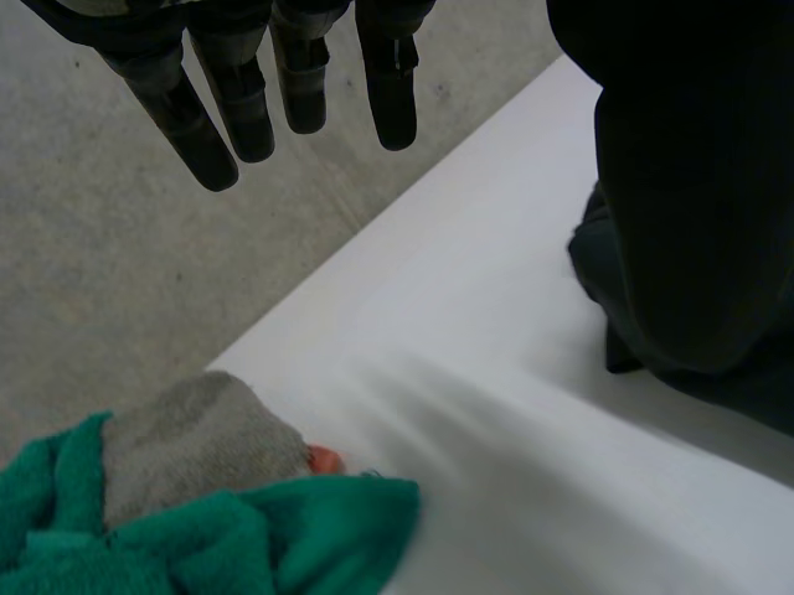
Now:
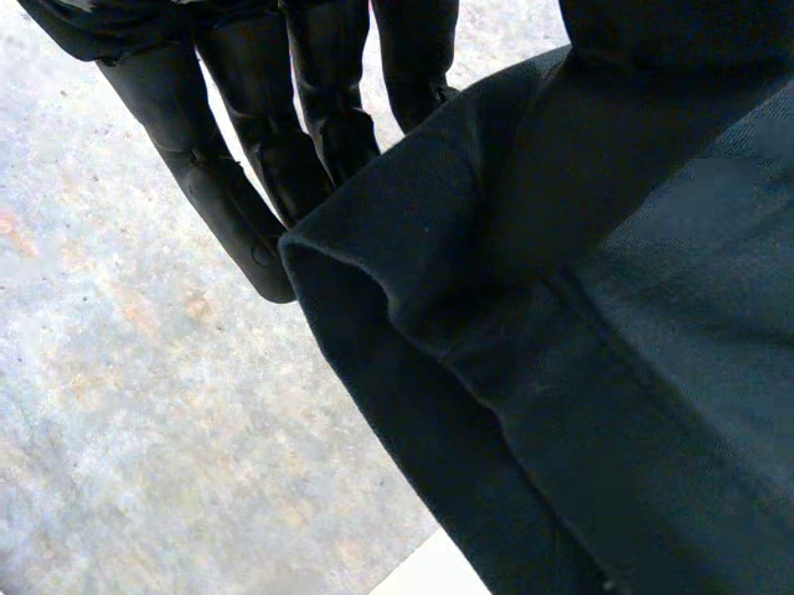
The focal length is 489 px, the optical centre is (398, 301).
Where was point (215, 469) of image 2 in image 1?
out of view
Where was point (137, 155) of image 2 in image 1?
out of view
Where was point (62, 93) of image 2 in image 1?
out of view
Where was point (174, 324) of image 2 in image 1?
out of view
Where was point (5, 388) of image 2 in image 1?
out of view
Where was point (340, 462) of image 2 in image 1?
[117, 245]
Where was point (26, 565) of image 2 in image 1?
out of view
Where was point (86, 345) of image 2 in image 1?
out of view
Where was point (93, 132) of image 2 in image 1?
out of view
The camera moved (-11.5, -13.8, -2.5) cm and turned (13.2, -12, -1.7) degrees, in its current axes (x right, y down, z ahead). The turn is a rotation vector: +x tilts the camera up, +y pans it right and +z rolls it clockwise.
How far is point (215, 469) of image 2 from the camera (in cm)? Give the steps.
Match in image 1: out of view, so can't triangulate
Estimated depth ~ 55.3 cm
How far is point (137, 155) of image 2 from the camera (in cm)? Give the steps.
Match in image 1: out of view, so can't triangulate
Estimated depth ~ 52.5 cm
